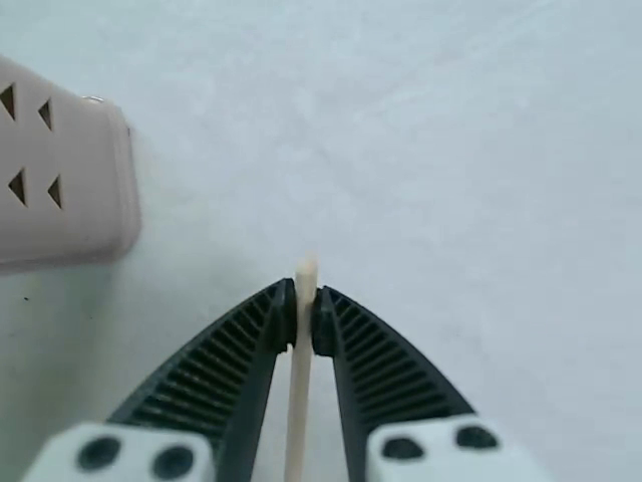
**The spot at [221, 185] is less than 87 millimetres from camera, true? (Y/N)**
N

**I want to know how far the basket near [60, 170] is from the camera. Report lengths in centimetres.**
15.1 centimetres

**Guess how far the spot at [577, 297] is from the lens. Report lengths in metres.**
0.172 metres

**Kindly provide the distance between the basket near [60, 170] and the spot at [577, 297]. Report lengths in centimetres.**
18.9 centimetres

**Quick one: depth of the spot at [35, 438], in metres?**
0.208 metres

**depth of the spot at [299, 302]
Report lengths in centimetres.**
13.7 centimetres

